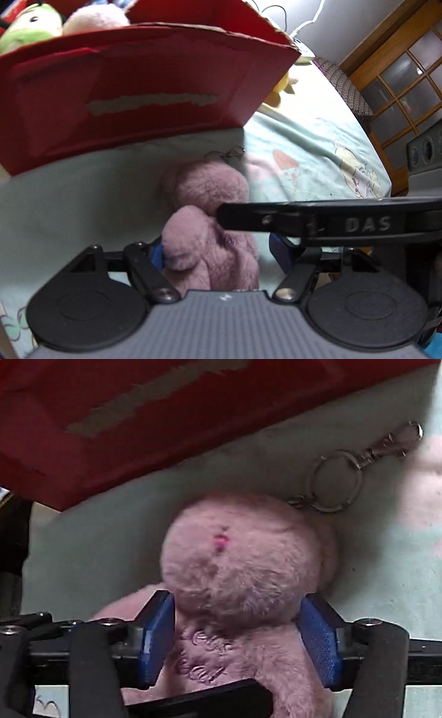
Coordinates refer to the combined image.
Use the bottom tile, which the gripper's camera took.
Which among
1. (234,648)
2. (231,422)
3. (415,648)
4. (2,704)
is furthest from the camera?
(231,422)

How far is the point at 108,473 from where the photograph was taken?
0.918ft

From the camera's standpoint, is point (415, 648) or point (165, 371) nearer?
point (415, 648)

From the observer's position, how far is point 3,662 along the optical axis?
75 millimetres

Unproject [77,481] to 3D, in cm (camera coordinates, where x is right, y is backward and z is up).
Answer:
(-9.5, -29.0, 3.6)

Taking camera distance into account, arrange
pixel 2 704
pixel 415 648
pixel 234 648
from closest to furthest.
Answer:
pixel 2 704, pixel 415 648, pixel 234 648

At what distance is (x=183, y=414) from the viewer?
0.220 meters

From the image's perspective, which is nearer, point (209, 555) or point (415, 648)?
point (415, 648)

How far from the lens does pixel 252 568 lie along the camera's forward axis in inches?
5.40

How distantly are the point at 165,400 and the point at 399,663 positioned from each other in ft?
0.557

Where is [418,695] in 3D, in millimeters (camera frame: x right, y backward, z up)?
(66, -139, -55)

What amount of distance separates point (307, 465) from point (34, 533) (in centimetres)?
25.1

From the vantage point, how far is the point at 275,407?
21.6 centimetres

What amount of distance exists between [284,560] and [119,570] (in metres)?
0.162

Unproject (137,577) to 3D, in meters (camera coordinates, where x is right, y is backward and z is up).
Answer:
(-0.049, -0.265, -0.023)

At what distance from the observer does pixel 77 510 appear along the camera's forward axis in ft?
1.067

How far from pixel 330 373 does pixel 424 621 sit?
114 mm

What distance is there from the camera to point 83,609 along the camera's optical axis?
0.957 ft

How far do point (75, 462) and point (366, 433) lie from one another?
0.558ft

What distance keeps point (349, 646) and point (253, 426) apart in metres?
0.159

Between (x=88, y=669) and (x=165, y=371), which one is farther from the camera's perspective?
(x=165, y=371)

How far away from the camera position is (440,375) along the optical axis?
0.175m

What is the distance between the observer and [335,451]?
201 mm
